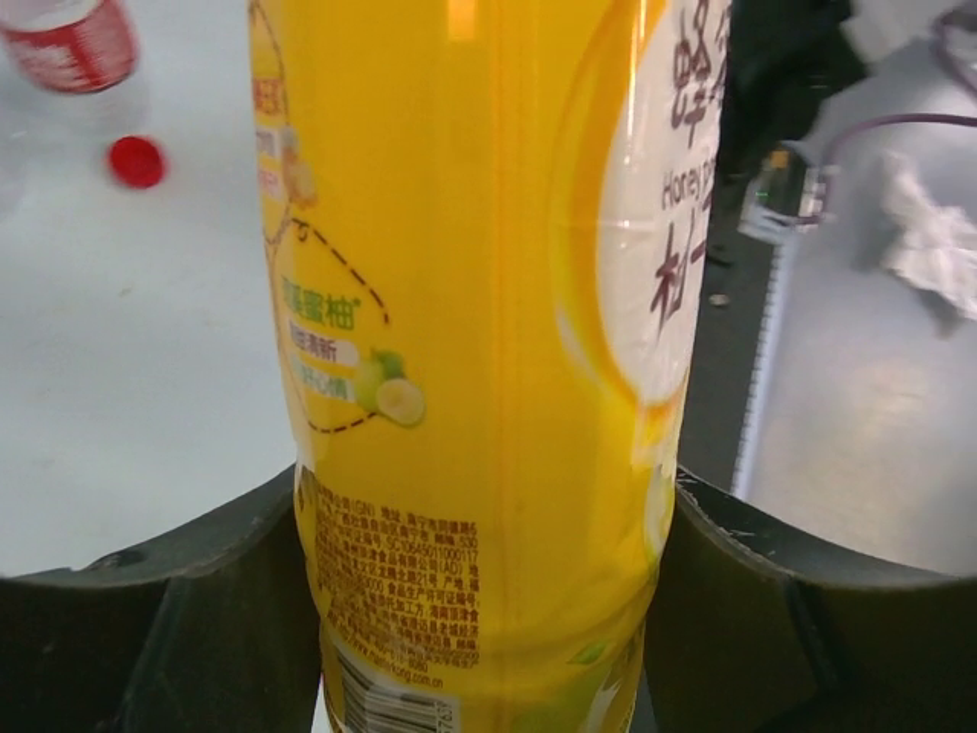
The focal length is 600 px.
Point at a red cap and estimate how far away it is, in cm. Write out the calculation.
Pixel: (135, 162)
Edge pixels: (137, 136), (137, 188)
Size in pixels = 188 - 136 = 52 px
Actual size ≈ 3.3 cm
Depth = focal length × actual size / size in pixels = 600 × 3.3 / 52 = 38.1 cm
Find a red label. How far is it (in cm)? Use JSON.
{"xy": [67, 38], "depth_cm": 30.4}
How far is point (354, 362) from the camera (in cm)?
7.0
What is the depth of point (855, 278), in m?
0.480
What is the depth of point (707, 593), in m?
0.081
